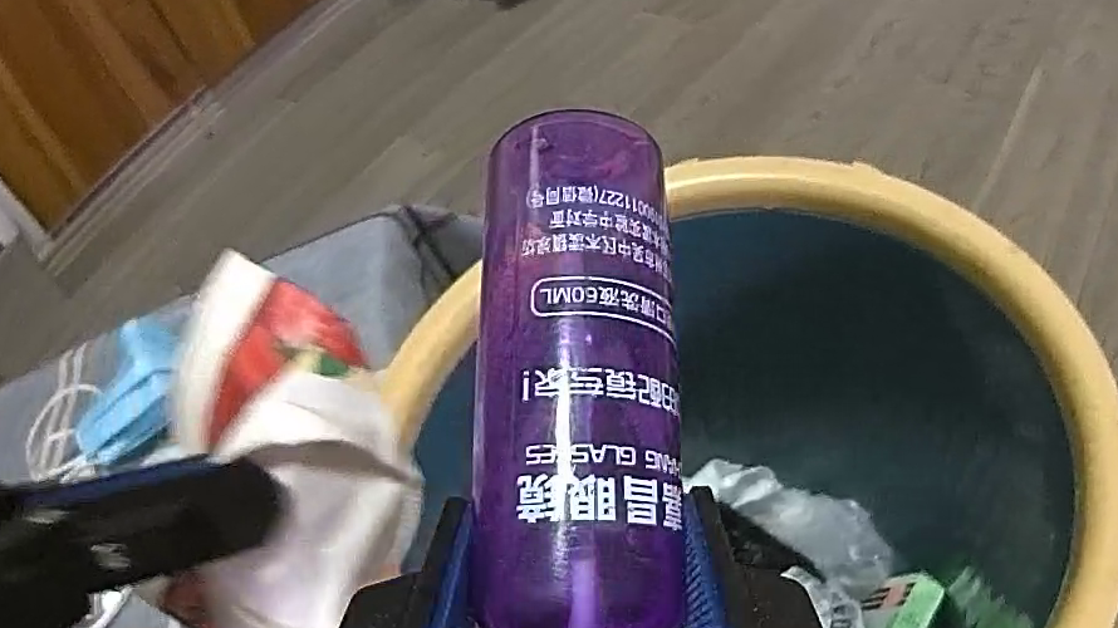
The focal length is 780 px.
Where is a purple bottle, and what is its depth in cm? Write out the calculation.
Position in the image: (578, 510)
Edge pixels: (474, 509), (684, 512)
Apparent size = sqrt((684 - 474)^2 + (512 - 509)^2) = 210 px
True size ≈ 2.9 cm
Depth = focal length * true size / apparent size = 780 * 2.9 / 210 = 10.8 cm
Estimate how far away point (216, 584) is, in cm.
14.5
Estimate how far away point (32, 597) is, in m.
0.085
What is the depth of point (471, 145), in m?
0.811
